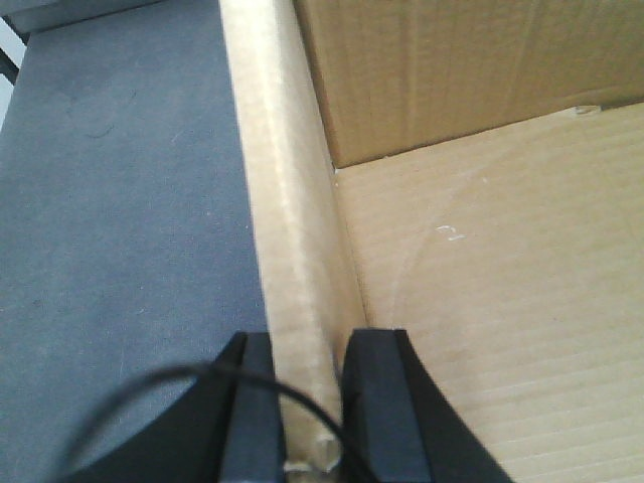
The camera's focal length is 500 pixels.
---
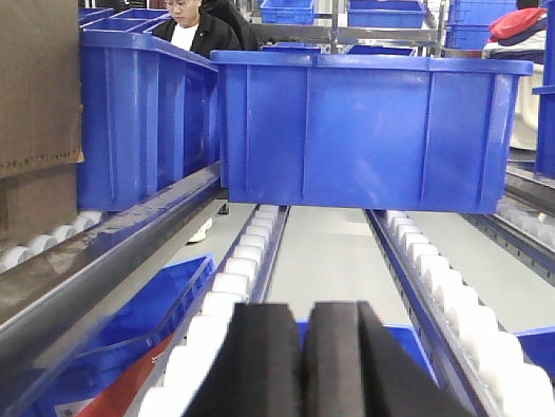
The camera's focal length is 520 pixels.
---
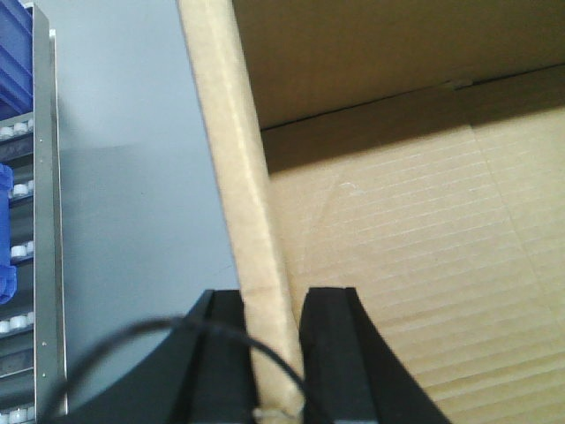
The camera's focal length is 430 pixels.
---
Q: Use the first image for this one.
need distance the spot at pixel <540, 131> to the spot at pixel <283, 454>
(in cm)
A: 29.9 centimeters
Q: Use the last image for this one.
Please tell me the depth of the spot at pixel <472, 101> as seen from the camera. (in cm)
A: 30.5 centimeters
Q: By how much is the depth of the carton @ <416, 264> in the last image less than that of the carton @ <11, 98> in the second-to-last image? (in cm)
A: 7.9 centimeters
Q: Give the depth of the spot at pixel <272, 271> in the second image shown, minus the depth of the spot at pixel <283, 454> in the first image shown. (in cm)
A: 43.3 centimeters
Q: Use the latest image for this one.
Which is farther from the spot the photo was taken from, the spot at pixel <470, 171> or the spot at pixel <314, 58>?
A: The spot at pixel <470, 171>
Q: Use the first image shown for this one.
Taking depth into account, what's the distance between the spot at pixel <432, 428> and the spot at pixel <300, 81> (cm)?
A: 11.6 centimeters
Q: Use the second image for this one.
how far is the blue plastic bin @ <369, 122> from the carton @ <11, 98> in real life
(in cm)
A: 37.0 centimeters
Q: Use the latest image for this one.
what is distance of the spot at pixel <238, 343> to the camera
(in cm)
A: 9.0 centimeters
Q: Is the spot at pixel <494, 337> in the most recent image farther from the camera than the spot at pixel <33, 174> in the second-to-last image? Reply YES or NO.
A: NO
